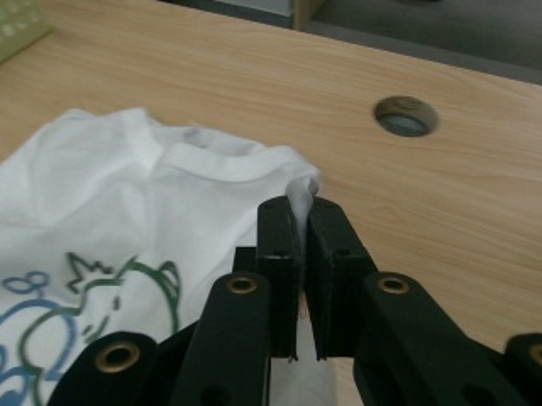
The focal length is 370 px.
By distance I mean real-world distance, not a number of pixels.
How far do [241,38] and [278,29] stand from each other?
39 mm

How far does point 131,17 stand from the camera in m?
0.389

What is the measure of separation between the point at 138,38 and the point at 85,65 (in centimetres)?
6.0

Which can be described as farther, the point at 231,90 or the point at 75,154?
the point at 231,90

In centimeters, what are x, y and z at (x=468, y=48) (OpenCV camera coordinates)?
(73.1, -57.5, 136.6)

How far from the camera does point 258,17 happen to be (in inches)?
58.19

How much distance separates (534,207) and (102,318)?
0.259m

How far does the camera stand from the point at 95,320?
0.186 m

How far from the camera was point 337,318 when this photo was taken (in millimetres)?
76

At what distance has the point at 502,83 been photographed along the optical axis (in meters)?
0.306

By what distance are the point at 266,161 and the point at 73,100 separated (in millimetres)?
198

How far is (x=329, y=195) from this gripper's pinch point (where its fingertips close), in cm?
12.9

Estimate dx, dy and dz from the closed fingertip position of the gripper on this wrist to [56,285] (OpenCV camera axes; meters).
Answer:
(-0.122, 0.038, 0.083)

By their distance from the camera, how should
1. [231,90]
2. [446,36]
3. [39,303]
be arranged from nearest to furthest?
[39,303] → [231,90] → [446,36]

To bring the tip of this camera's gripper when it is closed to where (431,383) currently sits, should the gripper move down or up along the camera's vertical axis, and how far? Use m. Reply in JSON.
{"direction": "down", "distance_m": 0.017}

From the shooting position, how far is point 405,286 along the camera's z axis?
0.070 meters

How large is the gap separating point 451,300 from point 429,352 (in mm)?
160

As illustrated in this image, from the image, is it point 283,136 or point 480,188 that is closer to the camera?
point 480,188

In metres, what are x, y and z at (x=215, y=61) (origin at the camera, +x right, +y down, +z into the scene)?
(-0.050, -0.129, 0.333)

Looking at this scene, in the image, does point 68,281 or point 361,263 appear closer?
point 361,263

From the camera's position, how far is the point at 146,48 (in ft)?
1.151

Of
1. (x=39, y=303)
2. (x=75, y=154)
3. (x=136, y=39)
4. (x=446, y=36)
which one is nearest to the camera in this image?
(x=39, y=303)

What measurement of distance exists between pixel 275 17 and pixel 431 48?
0.604m

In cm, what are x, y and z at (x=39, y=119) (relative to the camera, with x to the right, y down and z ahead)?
(-18.5, -6.7, 28.9)

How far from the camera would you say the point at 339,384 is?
168 mm

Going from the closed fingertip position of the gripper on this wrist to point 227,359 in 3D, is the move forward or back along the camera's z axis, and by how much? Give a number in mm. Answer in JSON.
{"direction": "back", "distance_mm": 61}

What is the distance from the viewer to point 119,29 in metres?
0.374
